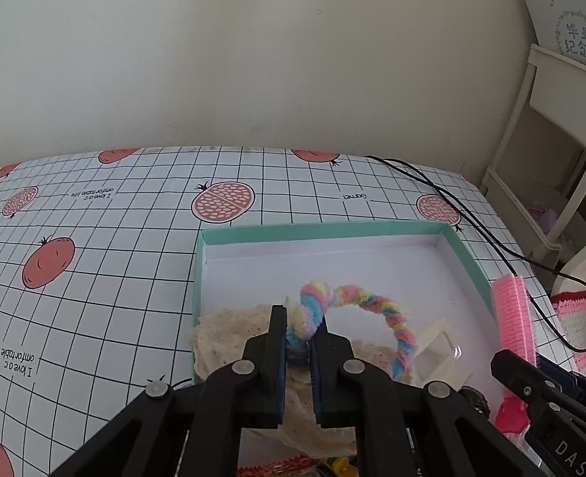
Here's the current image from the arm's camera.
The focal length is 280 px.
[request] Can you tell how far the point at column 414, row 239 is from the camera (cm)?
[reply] 24.9 centimeters
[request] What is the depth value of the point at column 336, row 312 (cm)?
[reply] 19.6 centimeters
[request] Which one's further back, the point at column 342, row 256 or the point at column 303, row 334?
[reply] the point at column 342, row 256
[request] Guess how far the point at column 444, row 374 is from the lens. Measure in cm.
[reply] 14.0 centimeters
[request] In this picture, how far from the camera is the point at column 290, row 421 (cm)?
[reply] 9.7 centimeters
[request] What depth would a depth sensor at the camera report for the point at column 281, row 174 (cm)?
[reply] 32.6 centimeters
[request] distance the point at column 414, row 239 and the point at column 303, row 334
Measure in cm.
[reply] 18.7 centimeters
